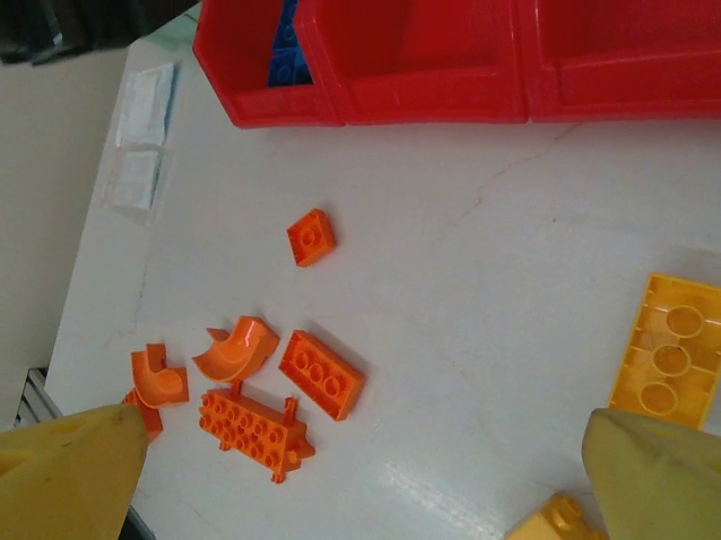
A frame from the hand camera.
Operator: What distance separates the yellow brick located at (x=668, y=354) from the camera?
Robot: about 6.9 inches
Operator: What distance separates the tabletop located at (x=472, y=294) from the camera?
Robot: about 9.8 inches
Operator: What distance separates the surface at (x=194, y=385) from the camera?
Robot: about 15.6 inches
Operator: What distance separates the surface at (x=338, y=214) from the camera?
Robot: about 12.6 inches
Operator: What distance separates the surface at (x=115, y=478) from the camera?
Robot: about 3.3 inches
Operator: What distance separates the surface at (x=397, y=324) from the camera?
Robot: about 10.9 inches
